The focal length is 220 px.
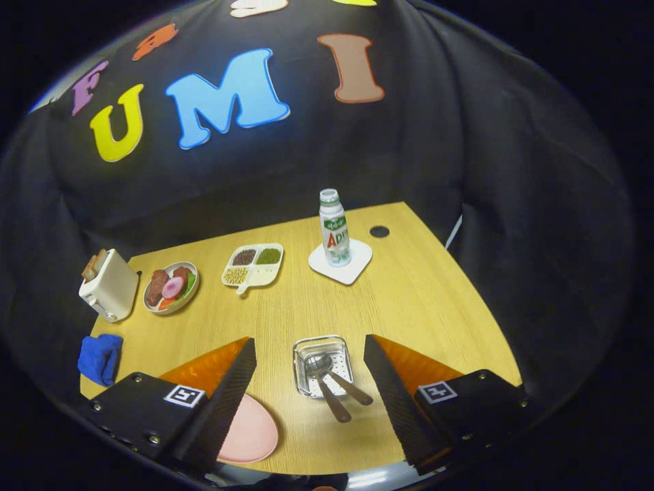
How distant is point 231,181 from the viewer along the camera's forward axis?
0.643m

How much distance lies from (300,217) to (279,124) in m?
0.357

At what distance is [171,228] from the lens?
0.713 meters

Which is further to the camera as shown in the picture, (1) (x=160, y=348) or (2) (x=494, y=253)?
(2) (x=494, y=253)

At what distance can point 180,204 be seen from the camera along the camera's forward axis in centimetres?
66.5

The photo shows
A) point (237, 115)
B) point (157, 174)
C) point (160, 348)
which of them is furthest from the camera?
point (157, 174)

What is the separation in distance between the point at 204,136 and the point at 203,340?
2.140 ft

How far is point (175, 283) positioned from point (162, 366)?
273 mm

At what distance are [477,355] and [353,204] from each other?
0.610 metres

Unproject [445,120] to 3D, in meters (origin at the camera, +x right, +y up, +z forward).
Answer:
(0.402, 0.478, 0.550)

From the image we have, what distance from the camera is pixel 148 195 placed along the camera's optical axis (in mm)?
621

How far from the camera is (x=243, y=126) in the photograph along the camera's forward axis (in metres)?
0.543

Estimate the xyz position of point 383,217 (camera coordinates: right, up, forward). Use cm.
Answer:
(17.6, 10.2, 68.0)

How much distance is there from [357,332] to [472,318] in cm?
22.2

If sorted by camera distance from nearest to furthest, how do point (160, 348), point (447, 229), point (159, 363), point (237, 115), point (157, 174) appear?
1. point (159, 363)
2. point (160, 348)
3. point (237, 115)
4. point (157, 174)
5. point (447, 229)

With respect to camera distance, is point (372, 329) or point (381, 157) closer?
point (372, 329)

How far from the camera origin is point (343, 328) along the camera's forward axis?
0.374 m

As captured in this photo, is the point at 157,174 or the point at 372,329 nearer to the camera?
the point at 372,329

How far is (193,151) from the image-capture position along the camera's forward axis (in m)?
0.562

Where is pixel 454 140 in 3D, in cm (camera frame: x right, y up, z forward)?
(44.3, 41.5, 59.3)

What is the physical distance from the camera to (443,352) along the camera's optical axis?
29.2cm

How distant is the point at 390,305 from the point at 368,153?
20.11 inches

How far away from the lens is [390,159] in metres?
0.643
